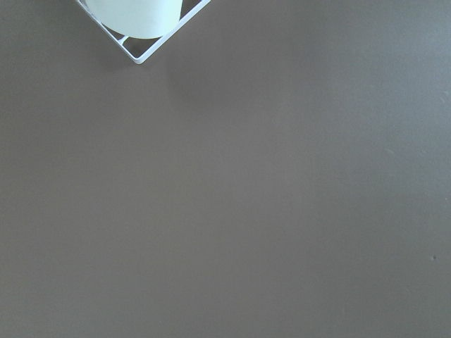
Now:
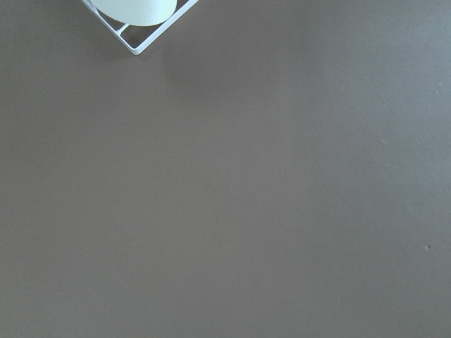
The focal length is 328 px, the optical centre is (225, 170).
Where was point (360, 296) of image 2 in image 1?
[364, 308]
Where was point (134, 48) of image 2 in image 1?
[136, 58]
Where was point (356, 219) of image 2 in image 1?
[361, 230]
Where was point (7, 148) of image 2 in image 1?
[8, 160]
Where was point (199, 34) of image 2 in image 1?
[202, 43]
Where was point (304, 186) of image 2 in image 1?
[308, 197]
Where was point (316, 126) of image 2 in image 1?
[320, 136]
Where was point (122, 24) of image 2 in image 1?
[123, 35]
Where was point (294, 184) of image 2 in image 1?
[298, 195]
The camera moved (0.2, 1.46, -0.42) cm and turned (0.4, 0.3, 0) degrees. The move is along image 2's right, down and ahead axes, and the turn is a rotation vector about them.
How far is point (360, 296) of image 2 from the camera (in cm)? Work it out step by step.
Same point in image 1: (364, 308)
Lens distortion: small
With the camera's turn undone = (364, 308) rotated by (-0.4, -0.3, 0) degrees = (362, 310)
Disparity in y = 310 − 296 = 14 px
Pixels from centre = 310 − 170 = 140 px
Depth = (focal length × move down − pixels from centre × move ahead) ÷ disparity = (328 × 1.46 − 140 × (-0.42)) ÷ 14 = (478.88 − (-58.8)) ÷ 14 = 537.68 ÷ 14 = 38.4 cm
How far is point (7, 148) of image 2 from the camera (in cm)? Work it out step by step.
Same point in image 1: (8, 160)
Lens distortion: small
With the camera's turn undone = (8, 160) rotated by (-0.4, -0.3, 0) degrees = (6, 162)
Disparity in y = 162 − 148 = 14 px
Pixels from centre = 162 − 170 = -8 px
Depth = (focal length × move down − pixels from centre × move ahead) ÷ disparity = (328 × 1.46 − (-8) × (-0.42)) ÷ 14 = (478.88 − 3.36) ÷ 14 = 475.52 ÷ 14 = 34.0 cm
